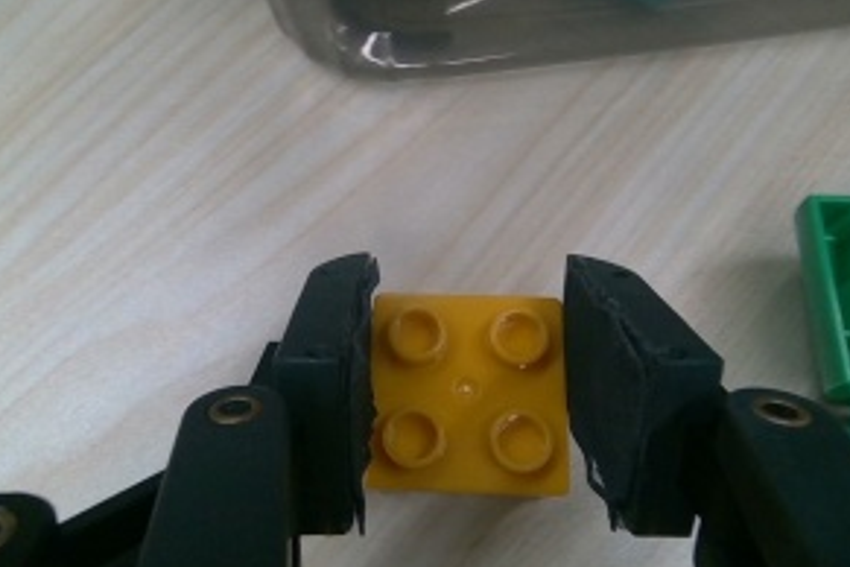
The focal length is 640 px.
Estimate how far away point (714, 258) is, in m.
0.13
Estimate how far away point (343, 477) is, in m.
0.08
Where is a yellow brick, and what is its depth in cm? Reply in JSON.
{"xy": [468, 352], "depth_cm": 9.7}
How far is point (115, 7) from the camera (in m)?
0.15
